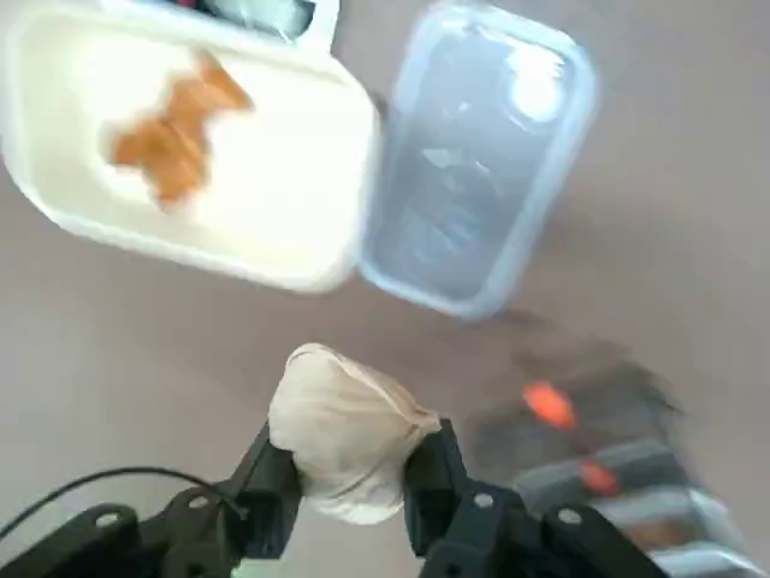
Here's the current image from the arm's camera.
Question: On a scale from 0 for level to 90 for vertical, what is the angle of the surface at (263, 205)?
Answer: about 6 deg

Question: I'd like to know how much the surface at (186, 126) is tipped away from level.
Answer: about 4 deg

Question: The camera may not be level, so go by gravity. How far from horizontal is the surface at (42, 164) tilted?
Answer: about 84 deg

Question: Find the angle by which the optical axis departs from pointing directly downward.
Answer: about 25 deg

